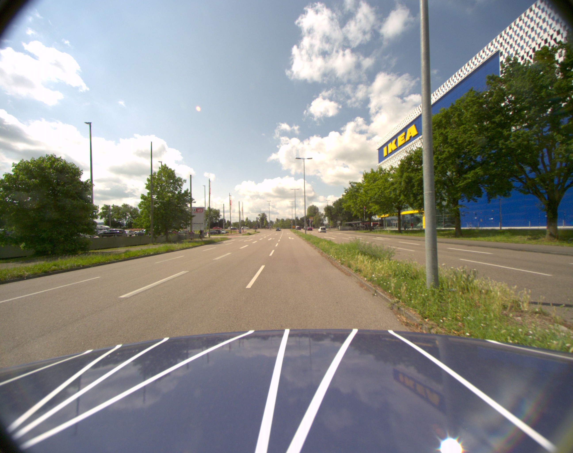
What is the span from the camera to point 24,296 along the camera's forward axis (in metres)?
5.75

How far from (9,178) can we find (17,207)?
171 centimetres

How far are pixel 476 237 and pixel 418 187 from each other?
8.28m

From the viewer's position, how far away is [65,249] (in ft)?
43.3

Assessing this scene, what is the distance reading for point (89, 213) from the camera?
13.6 meters

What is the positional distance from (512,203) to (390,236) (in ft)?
67.5

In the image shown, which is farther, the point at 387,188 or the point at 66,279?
the point at 387,188

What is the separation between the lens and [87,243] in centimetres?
1483

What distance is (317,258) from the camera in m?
10.7

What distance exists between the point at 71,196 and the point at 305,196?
24858 mm

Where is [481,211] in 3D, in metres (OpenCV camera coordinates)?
(35.56, -3.11, 36.85)

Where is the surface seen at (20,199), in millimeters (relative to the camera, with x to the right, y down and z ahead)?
(-15520, -1715, 11680)

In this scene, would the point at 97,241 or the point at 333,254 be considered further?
the point at 97,241

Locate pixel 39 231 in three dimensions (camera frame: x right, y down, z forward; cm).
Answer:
(-1587, 19, 1285)

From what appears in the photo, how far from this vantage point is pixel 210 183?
39.3m

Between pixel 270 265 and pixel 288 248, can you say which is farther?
pixel 288 248

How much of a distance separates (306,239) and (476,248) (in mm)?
14378

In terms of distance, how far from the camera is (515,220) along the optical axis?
31606 millimetres

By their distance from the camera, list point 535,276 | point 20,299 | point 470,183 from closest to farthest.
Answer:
point 20,299 → point 535,276 → point 470,183

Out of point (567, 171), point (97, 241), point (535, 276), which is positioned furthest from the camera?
point (97, 241)

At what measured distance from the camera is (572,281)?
5.84 meters

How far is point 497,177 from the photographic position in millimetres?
18922

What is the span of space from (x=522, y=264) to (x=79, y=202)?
24415mm
